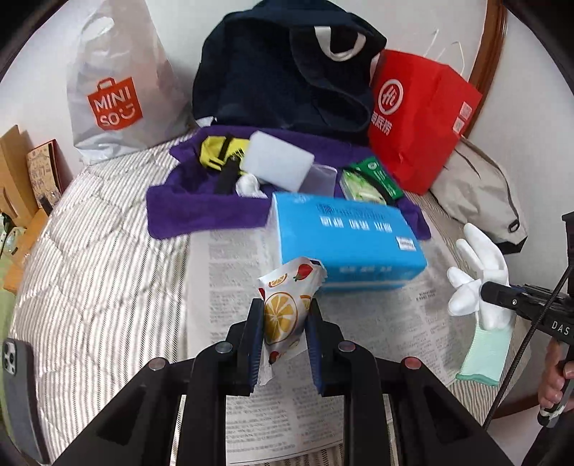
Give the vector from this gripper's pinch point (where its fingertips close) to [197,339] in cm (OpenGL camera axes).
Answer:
(-7.1, -4.1, -3.3)

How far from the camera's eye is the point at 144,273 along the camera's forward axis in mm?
192

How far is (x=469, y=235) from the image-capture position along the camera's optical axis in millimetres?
164

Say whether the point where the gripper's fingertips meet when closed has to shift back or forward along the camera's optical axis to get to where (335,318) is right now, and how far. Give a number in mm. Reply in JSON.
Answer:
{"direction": "forward", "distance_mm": 69}

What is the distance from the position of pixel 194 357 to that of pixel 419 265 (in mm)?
225

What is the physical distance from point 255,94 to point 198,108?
11.7cm

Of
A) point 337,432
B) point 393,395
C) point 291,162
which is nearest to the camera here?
point 393,395

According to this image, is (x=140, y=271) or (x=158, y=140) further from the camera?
(x=158, y=140)

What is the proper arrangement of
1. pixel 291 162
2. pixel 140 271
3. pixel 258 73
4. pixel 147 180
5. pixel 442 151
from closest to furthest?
pixel 140 271 < pixel 291 162 < pixel 147 180 < pixel 442 151 < pixel 258 73

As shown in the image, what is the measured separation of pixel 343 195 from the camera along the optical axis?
0.319 m

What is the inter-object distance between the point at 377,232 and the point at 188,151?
25.8cm

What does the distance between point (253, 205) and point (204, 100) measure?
29.2 cm

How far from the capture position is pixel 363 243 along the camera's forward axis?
0.186 metres

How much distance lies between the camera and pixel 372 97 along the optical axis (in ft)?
1.227

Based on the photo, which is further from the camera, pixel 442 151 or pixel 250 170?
pixel 442 151

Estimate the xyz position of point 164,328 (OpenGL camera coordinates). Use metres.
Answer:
(-0.104, -0.070, -0.163)

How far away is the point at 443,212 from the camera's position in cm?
38.8

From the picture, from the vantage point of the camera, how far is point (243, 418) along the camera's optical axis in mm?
128

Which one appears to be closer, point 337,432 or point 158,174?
point 337,432

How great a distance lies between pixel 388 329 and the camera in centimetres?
19.9

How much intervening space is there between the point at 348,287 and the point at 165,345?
178 mm

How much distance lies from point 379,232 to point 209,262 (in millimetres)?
170

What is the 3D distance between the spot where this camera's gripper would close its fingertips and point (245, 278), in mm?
89

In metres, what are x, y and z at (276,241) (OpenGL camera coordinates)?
(-0.006, 0.006, -0.184)

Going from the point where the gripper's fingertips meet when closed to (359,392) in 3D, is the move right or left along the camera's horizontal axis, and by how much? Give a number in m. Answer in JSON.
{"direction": "right", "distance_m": 0.024}

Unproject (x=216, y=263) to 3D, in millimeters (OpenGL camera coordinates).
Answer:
(-67, -15, -215)

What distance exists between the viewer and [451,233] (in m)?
0.343
